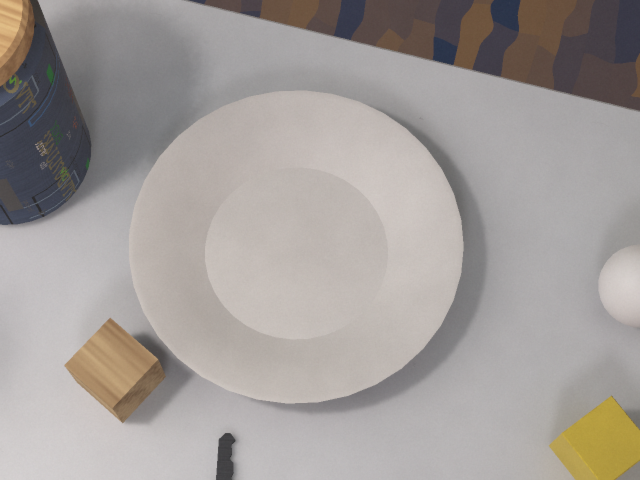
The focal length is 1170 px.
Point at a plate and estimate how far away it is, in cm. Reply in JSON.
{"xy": [296, 246], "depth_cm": 58.3}
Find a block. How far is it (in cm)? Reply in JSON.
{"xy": [116, 370], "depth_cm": 53.0}
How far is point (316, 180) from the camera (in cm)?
59.6
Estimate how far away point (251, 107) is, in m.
0.593
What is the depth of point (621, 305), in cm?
54.8
